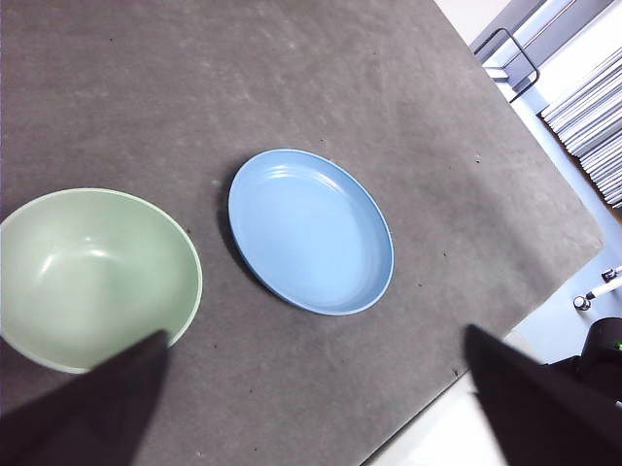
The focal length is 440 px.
sensor-to-pixel column 159, row 182 distance:
0.424 m.
depth reading for pixel column 139, row 216:
0.349 m.
pixel column 155, row 226 camera distance:
0.352 m.
depth offset pixel column 25, row 123 relative to pixel column 120, row 346:
0.058 m.
pixel column 143, row 323 depth:
0.340 m.
pixel column 137, row 173 depth value:
0.416 m.
